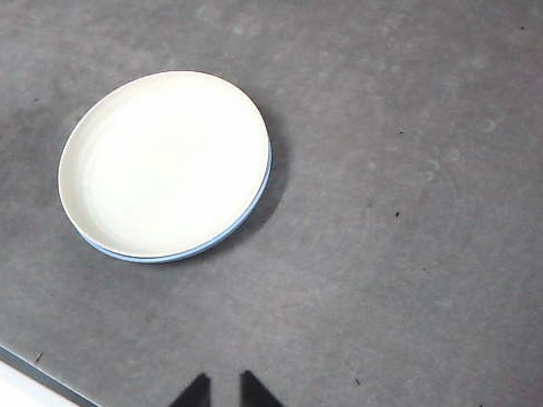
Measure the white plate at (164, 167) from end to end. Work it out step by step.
Physical span ≈ 20.0 cm
Edges: (68, 215), (262, 118)
Apparent span = sqrt((262 - 68)^2 + (215 - 118)^2) = 217 px
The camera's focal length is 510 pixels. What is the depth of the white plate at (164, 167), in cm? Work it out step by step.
Distance = focal length * physical span / apparent span = 510 * 20.0 / 217 = 47.0 cm
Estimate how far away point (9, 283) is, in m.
0.49
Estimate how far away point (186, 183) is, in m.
0.48
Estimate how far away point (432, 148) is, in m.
0.45
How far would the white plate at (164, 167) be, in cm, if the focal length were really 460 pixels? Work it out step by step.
Distance = focal length * physical span / apparent span = 460 * 20.0 / 217 = 42.4 cm
